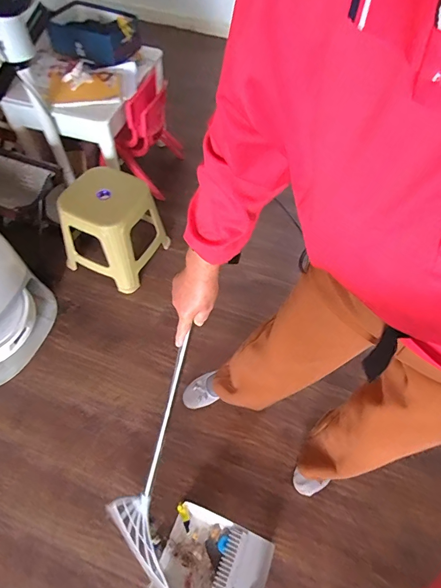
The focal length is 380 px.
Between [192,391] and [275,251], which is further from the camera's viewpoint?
[275,251]

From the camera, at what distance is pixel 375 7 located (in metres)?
0.190

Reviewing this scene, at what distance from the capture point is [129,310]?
1.294 metres

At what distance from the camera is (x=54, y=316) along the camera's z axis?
1.238 m

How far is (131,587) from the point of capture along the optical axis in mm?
907

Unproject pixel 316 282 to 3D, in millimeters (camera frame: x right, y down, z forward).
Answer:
(144, -17, 564)

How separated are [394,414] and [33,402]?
0.992m

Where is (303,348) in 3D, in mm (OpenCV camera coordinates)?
(147, 96, 665)

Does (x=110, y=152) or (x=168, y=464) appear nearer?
(x=168, y=464)

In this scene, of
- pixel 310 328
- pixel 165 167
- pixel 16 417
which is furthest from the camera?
pixel 165 167

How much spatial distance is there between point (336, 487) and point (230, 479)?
0.301 metres

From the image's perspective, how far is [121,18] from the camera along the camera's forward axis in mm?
1245

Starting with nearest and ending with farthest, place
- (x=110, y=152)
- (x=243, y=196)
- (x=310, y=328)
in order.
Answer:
(x=243, y=196) → (x=310, y=328) → (x=110, y=152)

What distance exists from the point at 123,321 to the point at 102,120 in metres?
0.643

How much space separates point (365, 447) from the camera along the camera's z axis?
0.701 m

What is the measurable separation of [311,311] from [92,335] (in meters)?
0.841

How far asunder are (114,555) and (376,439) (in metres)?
0.732

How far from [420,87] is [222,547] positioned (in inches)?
41.14

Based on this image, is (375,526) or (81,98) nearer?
(375,526)

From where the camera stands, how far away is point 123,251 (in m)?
1.176

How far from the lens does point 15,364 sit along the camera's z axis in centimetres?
115.0

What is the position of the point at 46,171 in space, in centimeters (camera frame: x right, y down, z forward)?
(-52.2, -36.6, 112.5)

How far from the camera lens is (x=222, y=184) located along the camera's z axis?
0.451 metres
